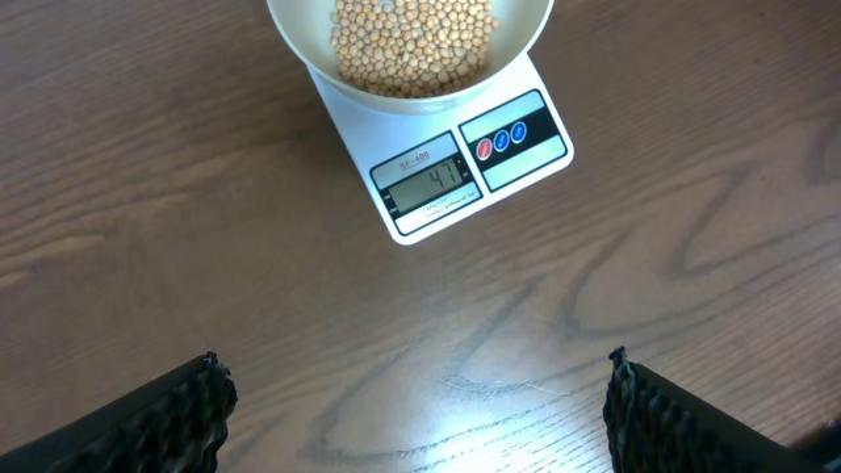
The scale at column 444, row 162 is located 23.6 centimetres from the end effector's fingertips.
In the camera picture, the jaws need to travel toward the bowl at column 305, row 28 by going up.
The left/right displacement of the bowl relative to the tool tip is 7.5 centimetres left.
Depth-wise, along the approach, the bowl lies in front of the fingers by 23.0 centimetres.
